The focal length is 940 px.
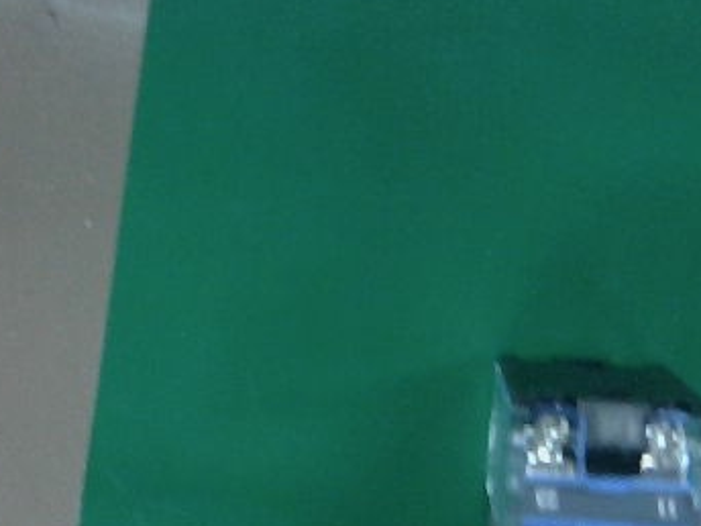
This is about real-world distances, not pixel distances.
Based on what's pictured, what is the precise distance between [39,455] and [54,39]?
0.11 meters

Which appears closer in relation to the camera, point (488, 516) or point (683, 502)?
point (683, 502)

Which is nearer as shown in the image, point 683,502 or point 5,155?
point 683,502

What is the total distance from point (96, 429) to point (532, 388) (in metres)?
0.08

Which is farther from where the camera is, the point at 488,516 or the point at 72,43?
the point at 72,43

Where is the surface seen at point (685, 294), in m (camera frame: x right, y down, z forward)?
(0.057, 0.005, 0.159)

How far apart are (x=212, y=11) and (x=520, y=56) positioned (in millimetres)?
52

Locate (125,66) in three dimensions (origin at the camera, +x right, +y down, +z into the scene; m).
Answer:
(-0.056, -0.049, 0.234)

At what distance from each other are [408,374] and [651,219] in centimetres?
4.9

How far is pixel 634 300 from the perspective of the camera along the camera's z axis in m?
0.16

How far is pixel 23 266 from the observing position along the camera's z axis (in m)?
0.24

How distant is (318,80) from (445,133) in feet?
0.07

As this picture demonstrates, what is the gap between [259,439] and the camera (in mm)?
166

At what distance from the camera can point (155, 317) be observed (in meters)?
0.16

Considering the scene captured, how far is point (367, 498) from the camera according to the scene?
0.17 m

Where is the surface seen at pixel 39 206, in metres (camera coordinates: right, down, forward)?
(-0.078, -0.014, 0.240)

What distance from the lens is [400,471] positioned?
165mm

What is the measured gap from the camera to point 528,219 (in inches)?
6.24

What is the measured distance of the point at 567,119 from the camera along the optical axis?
15.6 centimetres

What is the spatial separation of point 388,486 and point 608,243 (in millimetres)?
57

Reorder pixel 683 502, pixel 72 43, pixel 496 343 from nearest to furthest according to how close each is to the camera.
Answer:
pixel 683 502 → pixel 496 343 → pixel 72 43

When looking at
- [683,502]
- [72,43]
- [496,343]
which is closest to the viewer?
[683,502]

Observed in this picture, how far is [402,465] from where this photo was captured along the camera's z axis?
16.5 cm
